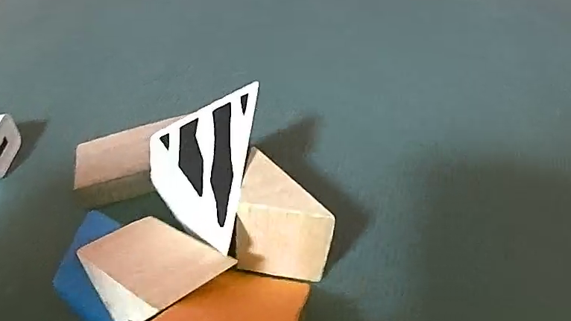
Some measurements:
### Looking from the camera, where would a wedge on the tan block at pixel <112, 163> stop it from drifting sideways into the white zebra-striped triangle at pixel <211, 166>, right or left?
right

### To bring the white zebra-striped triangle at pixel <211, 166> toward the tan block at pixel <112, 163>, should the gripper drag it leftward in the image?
yes

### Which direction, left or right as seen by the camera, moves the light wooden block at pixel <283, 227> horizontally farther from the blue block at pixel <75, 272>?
right

